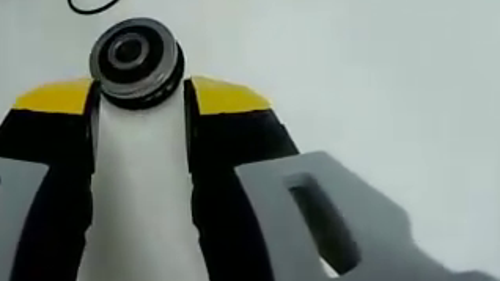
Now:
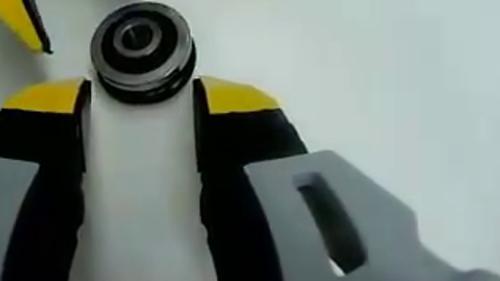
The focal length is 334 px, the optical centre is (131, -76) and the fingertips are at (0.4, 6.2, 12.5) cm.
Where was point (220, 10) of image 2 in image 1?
[205, 17]
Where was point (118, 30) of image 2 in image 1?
[112, 46]
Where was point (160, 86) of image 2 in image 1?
[152, 92]
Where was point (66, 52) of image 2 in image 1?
[72, 67]
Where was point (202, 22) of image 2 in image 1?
[188, 31]
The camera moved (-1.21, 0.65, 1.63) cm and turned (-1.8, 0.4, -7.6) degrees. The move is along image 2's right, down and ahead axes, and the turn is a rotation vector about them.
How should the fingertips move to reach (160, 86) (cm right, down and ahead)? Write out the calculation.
Same point in image 1: (152, 92)
Lens distortion: too large to triangulate
Estimated depth ≈ 11.4 cm
Right of the camera ≈ 1.1 cm
Down from the camera ≈ 6.1 cm
From the fingertips = (right, down, depth) − fingertips = (1.1, 6.1, 11.4) − (0.4, 6.2, 12.5) = (0.7, -0.1, -1.1) cm
Between the fingers? yes
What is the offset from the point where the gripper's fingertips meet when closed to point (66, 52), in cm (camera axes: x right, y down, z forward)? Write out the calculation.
Same point in image 1: (72, 67)
Lens distortion: too large to triangulate
Estimated depth ≈ 15.3 cm
Right of the camera ≈ -3.2 cm
Down from the camera ≈ 6.3 cm
From the fingertips = (right, down, depth) − fingertips = (-3.2, 6.3, 15.3) − (0.4, 6.2, 12.5) = (-3.6, 0.1, 2.8) cm
Between the fingers? no
